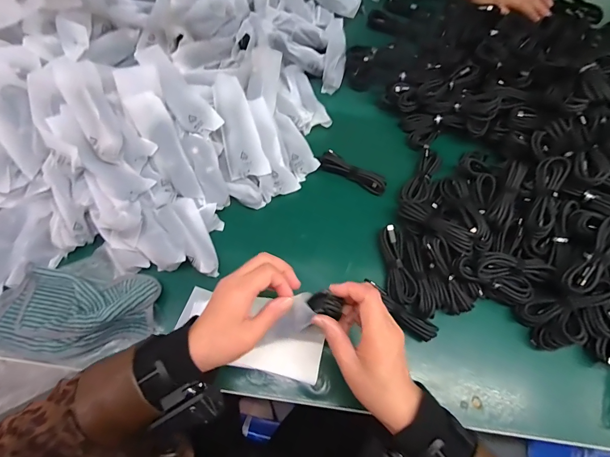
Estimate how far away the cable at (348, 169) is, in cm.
53.4
